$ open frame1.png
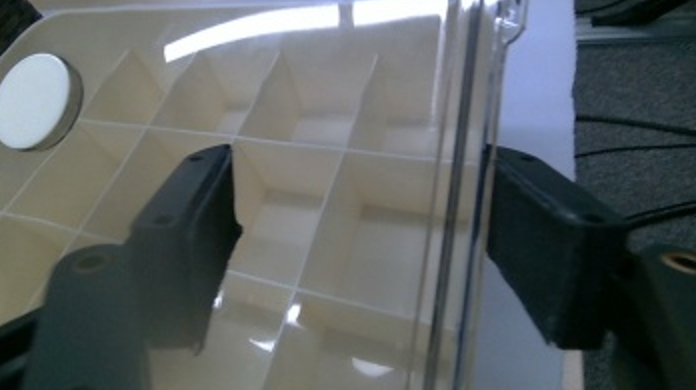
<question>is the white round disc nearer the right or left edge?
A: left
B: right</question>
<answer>A</answer>
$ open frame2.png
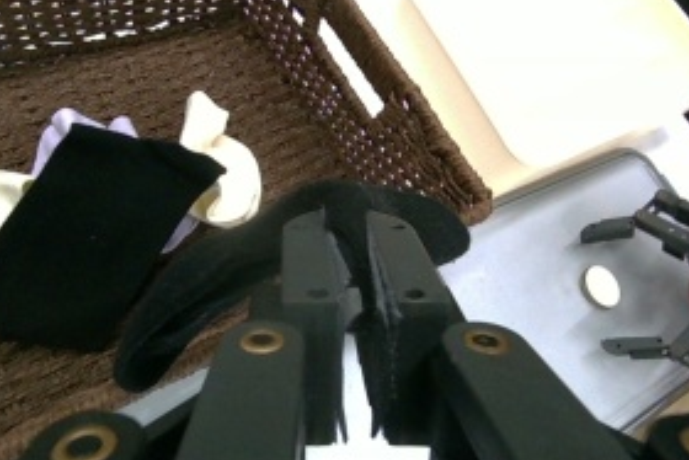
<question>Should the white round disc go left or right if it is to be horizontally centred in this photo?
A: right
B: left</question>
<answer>B</answer>
